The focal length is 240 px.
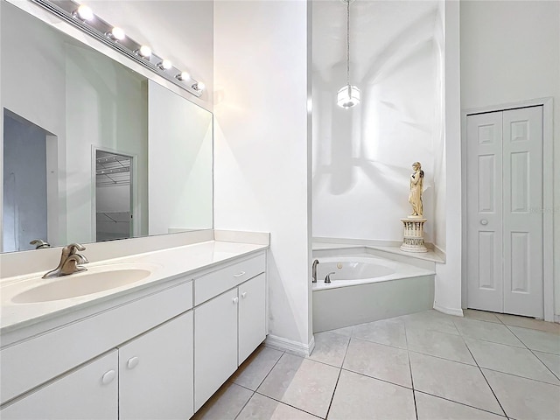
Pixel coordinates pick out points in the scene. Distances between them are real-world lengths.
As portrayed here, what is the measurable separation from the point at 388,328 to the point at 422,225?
1444mm

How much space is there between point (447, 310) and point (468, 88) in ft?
7.53

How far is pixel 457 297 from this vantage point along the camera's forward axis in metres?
2.36

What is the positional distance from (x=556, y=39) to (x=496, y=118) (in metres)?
0.77

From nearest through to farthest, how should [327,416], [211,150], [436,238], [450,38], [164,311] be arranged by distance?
[164,311] < [327,416] < [211,150] < [450,38] < [436,238]

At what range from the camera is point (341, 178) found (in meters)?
3.58

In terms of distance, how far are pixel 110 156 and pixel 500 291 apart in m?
3.53

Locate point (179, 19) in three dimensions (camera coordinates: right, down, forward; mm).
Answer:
(-731, -1388, 1722)

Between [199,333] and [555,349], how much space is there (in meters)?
2.55

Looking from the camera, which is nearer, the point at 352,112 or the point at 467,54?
the point at 467,54

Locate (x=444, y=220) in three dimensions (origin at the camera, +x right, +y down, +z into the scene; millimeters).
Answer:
(1800, 110, 2590)

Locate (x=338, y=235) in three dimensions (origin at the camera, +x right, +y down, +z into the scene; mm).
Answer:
(889, 395, 3607)

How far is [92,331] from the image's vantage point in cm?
73

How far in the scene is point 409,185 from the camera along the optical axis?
3.21 metres

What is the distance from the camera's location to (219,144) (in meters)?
1.99

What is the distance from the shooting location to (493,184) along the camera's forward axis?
237 centimetres

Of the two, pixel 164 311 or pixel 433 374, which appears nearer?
pixel 164 311

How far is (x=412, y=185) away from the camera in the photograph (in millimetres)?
2969

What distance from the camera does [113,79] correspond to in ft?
4.47

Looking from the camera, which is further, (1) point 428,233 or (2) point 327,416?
(1) point 428,233

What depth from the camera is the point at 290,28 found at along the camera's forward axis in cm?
171

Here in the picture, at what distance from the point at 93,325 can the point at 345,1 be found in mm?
3809

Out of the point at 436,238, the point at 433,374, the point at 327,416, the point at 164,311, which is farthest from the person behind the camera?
the point at 436,238
